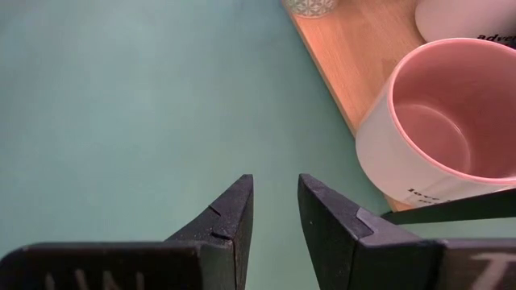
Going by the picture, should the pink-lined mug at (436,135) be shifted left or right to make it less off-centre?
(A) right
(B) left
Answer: (B) left
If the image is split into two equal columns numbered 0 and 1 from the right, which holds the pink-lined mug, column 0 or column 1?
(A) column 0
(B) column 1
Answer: (A) column 0
